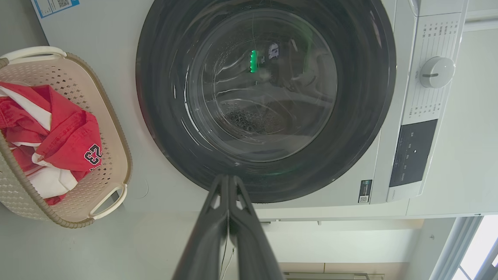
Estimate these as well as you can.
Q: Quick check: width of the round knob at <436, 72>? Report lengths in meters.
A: 0.057 m
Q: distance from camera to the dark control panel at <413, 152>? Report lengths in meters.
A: 0.448 m
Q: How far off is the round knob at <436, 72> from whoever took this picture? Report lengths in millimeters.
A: 366 mm
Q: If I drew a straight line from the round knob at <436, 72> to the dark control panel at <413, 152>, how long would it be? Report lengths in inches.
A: 6.5 in
